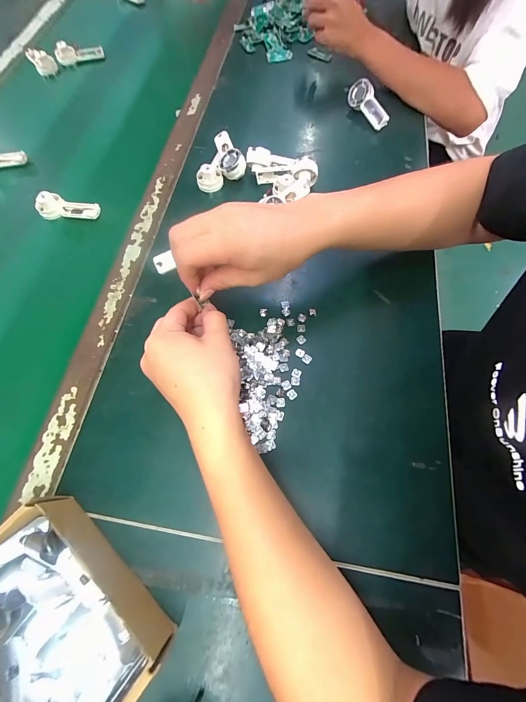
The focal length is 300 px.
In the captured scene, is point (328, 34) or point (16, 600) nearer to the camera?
point (16, 600)

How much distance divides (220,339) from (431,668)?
1.090 ft

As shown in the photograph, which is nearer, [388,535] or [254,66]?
[388,535]

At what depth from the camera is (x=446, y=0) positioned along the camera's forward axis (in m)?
0.545

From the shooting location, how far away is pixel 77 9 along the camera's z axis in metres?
0.662

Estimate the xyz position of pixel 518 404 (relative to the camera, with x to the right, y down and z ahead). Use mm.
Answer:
(182, 38, 210)

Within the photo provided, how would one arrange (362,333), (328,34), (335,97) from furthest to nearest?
(335,97), (328,34), (362,333)

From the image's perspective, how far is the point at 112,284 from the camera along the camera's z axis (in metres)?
0.399

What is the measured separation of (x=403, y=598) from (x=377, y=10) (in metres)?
1.132

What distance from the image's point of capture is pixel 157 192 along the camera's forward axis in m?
0.458

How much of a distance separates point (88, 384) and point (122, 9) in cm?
87.6

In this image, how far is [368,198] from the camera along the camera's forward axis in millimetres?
310

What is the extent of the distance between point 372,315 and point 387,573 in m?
0.274

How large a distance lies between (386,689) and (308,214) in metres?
0.352

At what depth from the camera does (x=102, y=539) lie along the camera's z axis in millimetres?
277

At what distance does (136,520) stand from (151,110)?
0.781 meters

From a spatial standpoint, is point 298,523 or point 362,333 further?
point 362,333

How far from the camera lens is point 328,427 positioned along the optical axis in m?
0.326

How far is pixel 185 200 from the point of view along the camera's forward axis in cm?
45.1

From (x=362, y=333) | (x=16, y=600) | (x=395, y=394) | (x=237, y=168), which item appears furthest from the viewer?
(x=237, y=168)

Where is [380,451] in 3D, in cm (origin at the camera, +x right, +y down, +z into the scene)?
(12.7, 10.8, 31.8)

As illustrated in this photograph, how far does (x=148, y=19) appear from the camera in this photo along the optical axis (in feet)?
2.131

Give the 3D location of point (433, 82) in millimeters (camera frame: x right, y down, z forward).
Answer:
(290, -458, 503)
